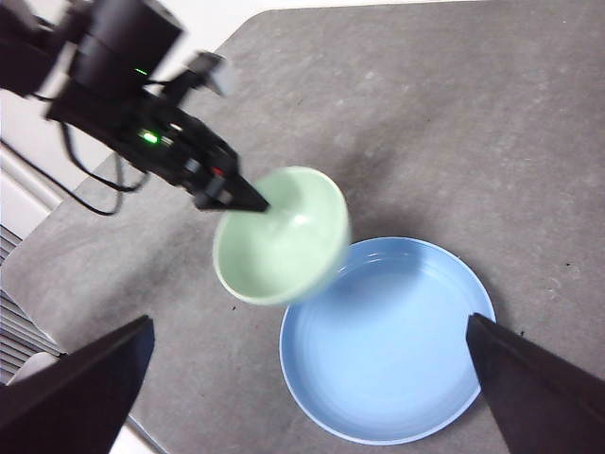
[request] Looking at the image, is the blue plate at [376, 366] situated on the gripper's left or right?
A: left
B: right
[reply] B: right
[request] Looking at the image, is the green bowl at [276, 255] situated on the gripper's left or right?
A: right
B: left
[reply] B: left
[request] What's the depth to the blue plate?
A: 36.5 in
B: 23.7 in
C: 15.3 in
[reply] C: 15.3 in
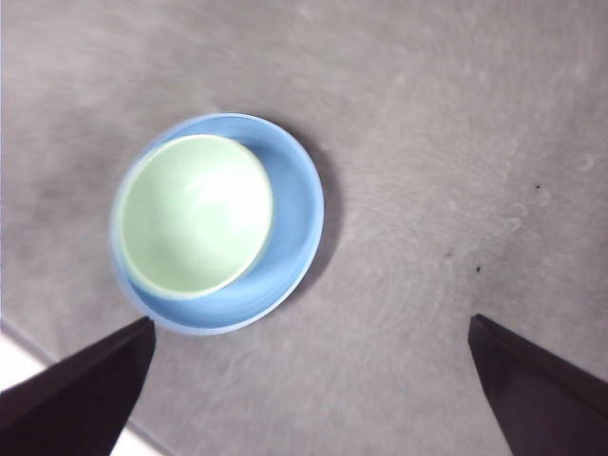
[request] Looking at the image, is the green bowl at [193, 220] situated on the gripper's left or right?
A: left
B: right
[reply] A: left
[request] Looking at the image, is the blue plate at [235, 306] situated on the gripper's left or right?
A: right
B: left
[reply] B: left
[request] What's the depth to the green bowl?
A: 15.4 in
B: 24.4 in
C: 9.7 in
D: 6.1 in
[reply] A: 15.4 in
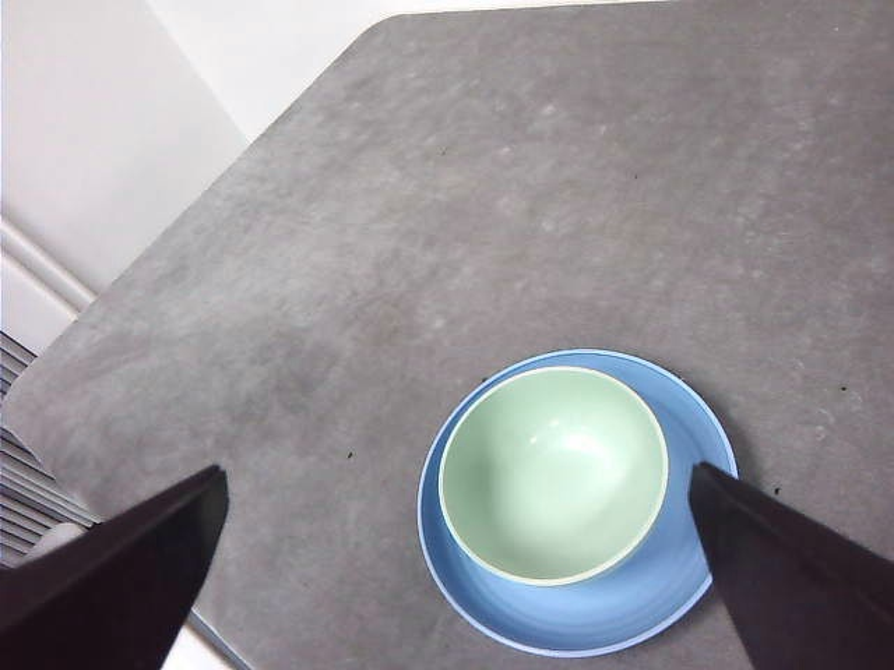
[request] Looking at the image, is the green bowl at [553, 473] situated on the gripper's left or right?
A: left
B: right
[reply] B: right
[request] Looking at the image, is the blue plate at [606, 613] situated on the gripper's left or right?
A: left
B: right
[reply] B: right
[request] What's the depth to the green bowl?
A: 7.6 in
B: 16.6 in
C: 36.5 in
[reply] B: 16.6 in
